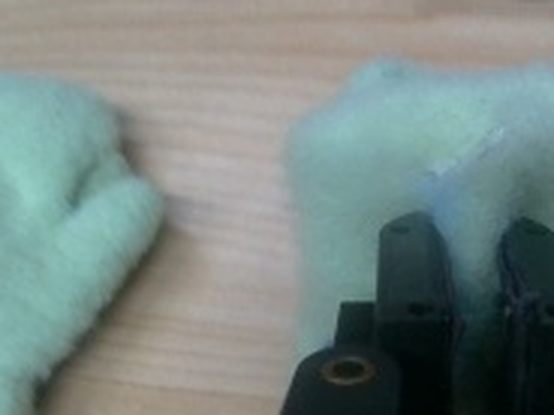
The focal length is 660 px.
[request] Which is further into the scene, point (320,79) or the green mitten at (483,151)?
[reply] Point (320,79)
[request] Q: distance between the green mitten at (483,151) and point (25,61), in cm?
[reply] 18.1 cm
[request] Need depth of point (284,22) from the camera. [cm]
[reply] 20.6 cm
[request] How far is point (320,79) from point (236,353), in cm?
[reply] 8.2 cm
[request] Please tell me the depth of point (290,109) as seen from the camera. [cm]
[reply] 18.7 cm
